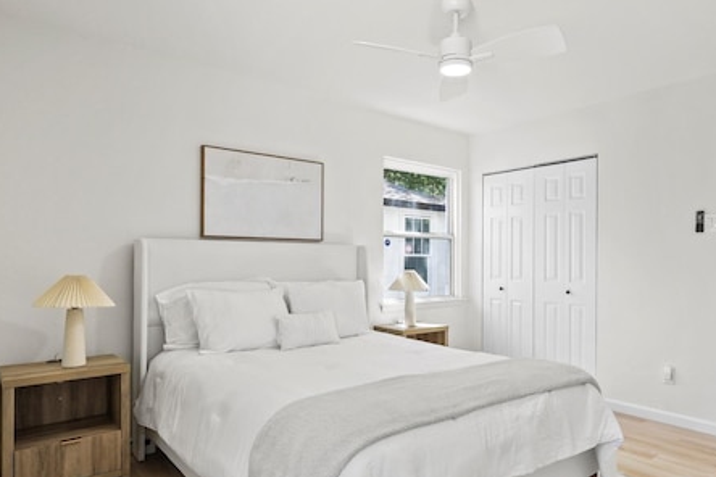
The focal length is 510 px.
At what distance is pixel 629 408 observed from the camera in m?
3.79

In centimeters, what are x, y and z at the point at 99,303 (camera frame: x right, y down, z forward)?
(-131, 34, 273)

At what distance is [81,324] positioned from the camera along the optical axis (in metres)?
2.79

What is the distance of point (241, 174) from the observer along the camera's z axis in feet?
12.3

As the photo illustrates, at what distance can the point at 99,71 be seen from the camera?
10.8 ft

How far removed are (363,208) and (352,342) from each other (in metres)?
1.46

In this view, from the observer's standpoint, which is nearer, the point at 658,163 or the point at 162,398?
the point at 162,398

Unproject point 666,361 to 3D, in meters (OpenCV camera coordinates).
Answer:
(2.32, 0.92, 3.59)

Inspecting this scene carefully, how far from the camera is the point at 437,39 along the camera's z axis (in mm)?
3017

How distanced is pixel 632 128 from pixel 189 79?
3.27 meters

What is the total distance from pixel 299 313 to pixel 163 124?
1488 millimetres

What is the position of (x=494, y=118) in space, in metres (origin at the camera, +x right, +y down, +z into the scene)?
(1.25, -1.08, 4.66)

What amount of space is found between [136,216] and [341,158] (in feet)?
5.46

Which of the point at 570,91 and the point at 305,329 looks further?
the point at 570,91

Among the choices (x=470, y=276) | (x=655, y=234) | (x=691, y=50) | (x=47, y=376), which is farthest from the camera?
(x=470, y=276)

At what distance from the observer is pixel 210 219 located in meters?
3.62

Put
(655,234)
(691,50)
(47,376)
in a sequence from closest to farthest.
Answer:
1. (47,376)
2. (691,50)
3. (655,234)

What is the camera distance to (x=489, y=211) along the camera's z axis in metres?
5.07

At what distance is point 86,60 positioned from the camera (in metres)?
3.25

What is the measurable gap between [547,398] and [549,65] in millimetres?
2292

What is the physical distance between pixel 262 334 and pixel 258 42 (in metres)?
1.76

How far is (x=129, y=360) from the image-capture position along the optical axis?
3302mm
